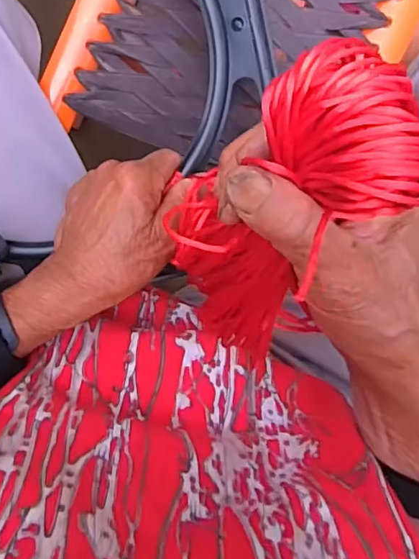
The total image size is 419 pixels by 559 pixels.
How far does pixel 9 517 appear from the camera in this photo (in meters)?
0.225

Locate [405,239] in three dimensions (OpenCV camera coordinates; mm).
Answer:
(77, -20, 241)

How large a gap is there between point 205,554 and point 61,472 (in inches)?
2.68

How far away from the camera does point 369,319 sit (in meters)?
0.241

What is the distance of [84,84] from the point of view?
0.389m

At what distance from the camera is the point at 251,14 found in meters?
0.358

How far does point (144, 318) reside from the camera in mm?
396

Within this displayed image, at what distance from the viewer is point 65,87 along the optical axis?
39.2cm

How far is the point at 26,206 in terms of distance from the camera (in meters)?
0.368

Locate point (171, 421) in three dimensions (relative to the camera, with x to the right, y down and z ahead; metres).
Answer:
(-0.026, 0.076, 0.338)

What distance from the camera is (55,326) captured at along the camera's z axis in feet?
1.036

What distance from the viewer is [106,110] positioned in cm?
40.1

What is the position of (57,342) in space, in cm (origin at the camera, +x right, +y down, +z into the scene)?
(-9.7, 3.6, 34.4)
